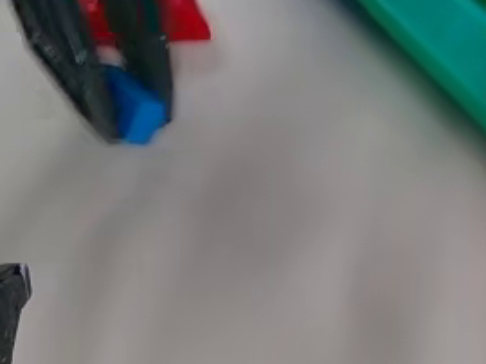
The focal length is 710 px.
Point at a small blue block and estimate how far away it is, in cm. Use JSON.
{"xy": [141, 112], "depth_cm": 23.9}
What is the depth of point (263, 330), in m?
0.209
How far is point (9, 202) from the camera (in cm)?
23.2
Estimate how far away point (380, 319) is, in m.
0.214
